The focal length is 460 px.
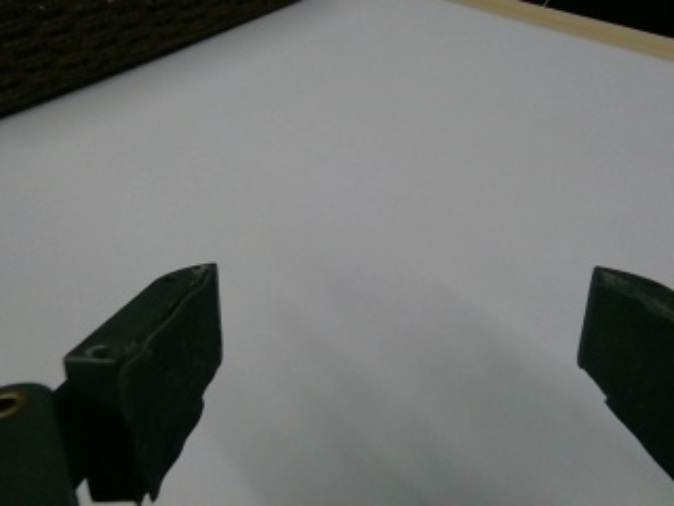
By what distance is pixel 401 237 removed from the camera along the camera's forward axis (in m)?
0.24

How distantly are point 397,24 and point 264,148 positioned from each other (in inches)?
8.21

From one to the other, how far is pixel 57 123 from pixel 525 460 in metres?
0.37

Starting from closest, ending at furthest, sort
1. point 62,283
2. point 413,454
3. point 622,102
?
1. point 413,454
2. point 62,283
3. point 622,102

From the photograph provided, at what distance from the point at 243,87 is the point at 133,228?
0.16m

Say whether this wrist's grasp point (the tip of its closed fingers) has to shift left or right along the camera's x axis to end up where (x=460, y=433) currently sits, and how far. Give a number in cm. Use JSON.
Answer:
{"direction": "right", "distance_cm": 3.3}

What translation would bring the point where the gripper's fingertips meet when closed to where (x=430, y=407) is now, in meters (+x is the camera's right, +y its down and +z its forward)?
(0.023, 0.053, 0.064)

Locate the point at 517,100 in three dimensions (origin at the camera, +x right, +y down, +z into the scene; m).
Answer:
(0.127, -0.108, 0.316)

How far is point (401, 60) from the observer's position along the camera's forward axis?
36.9 cm

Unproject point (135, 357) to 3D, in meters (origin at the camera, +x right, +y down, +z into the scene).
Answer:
(-0.028, 0.015, 0.066)

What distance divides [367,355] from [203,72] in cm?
29.2

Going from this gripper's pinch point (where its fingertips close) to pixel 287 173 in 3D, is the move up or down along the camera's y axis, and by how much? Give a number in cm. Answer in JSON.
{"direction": "up", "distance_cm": 5.5}

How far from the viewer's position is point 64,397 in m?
0.07

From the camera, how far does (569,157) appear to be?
0.884 ft

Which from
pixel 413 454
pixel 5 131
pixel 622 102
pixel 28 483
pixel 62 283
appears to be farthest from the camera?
pixel 5 131

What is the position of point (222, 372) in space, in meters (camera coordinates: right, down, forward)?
(-0.048, 0.050, 0.195)

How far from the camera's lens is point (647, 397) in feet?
0.25

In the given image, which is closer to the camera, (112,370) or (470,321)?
(112,370)

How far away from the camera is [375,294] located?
0.705 feet

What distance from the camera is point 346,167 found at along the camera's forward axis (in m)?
0.28

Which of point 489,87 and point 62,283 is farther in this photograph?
point 489,87

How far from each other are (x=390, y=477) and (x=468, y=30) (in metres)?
0.38

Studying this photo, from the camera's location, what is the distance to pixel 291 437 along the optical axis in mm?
174

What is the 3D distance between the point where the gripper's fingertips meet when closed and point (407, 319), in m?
0.10

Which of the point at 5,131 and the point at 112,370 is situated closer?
the point at 112,370

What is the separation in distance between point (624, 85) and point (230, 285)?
30.7cm

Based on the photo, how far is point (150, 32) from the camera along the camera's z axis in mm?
381
